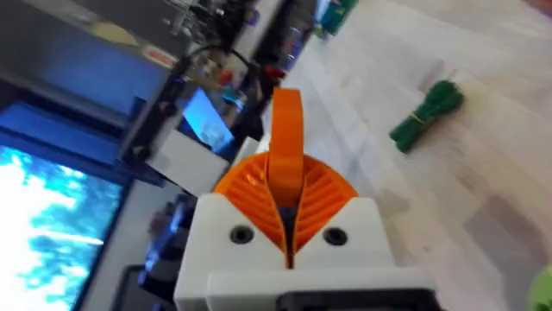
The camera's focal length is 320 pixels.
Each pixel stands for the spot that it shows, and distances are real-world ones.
- est. distance the spot at pixel (538, 280) to the spot at pixel (332, 157): 37 centimeters
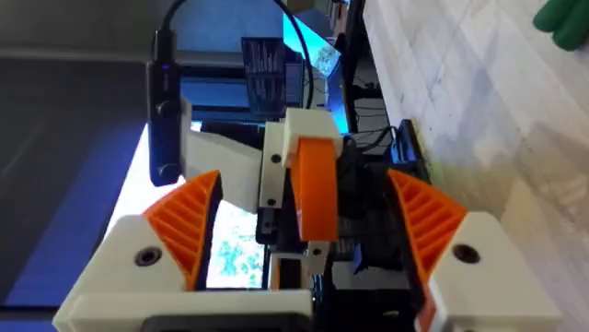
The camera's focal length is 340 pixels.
- est. distance the spot at pixel (546, 42) to the spot at pixel (27, 114): 405 centimeters
